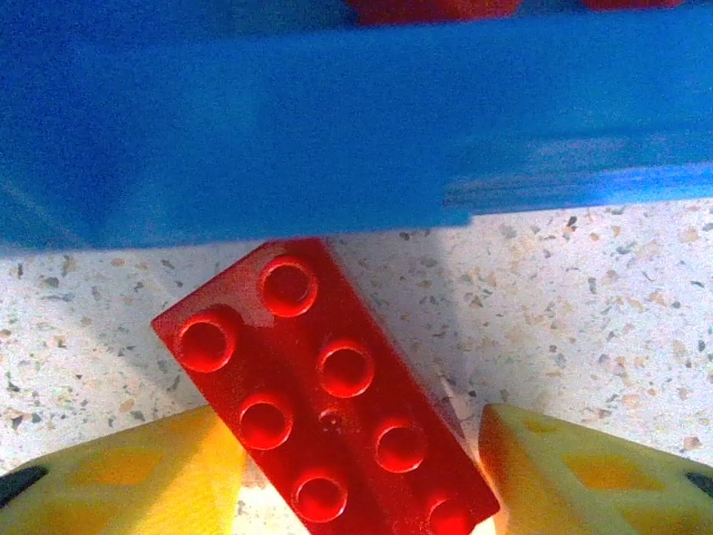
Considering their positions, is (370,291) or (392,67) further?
(370,291)

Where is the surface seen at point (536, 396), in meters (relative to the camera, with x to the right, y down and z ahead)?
(0.040, 0.029, 0.095)

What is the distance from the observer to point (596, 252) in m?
0.091

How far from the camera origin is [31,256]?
88mm

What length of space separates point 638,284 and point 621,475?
43mm

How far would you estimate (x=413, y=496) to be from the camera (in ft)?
0.256

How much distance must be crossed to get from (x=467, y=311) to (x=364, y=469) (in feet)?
0.124

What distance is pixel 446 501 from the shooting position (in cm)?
7.8

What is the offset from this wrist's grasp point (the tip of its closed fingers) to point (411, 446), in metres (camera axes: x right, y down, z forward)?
(0.008, -0.003, -0.018)

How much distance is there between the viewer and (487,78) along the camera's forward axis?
0.032 m

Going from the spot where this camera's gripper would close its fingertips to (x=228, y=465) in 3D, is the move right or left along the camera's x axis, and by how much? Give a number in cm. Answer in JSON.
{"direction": "left", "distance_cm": 2.5}

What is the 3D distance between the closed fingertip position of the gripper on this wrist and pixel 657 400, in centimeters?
6.6

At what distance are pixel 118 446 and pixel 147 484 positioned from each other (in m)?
0.014

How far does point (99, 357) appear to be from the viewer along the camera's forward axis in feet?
0.299

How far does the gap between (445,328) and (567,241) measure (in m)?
0.032

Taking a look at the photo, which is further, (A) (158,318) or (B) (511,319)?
(B) (511,319)

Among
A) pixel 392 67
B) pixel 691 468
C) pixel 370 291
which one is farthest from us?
pixel 370 291

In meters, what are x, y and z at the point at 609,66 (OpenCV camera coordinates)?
(0.019, -0.015, 0.033)

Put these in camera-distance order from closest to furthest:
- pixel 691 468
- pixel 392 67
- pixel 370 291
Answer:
pixel 392 67 → pixel 691 468 → pixel 370 291

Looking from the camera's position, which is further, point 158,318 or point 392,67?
point 158,318

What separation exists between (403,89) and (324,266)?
0.043 m

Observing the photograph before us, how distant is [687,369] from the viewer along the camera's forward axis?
95 millimetres

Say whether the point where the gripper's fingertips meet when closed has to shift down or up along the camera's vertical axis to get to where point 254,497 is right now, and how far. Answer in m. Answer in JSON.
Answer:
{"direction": "down", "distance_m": 0.017}

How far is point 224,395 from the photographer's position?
7.3 centimetres

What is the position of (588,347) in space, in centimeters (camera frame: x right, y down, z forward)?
(5.1, 1.8, 9.4)

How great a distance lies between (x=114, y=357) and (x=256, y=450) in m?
0.040

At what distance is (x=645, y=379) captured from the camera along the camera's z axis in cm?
9.5
